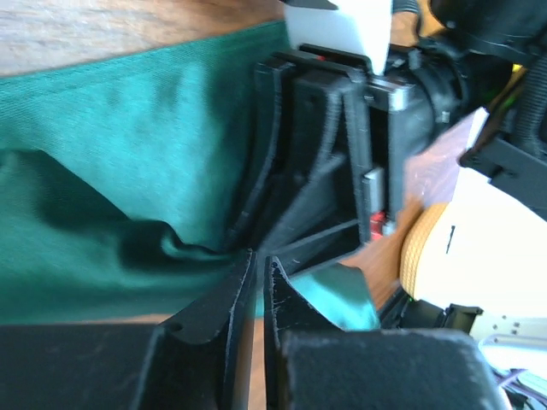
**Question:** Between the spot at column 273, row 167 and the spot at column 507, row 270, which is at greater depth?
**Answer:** The spot at column 507, row 270.

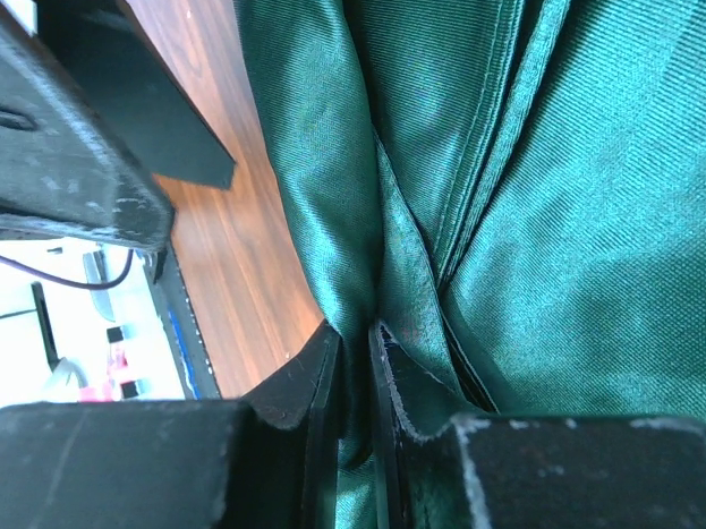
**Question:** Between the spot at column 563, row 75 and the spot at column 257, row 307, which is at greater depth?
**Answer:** The spot at column 257, row 307.

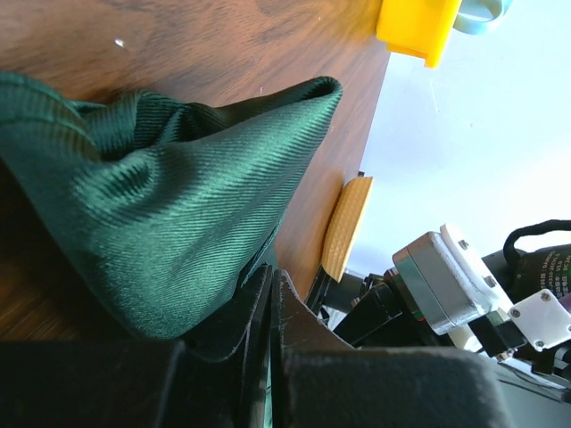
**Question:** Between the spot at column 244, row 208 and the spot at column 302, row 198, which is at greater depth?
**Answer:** The spot at column 302, row 198.

